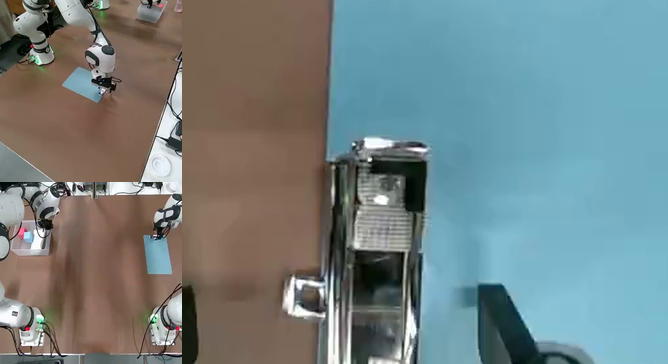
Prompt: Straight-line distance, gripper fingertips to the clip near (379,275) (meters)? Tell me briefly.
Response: The clip near (379,275) is 0.016 m away.

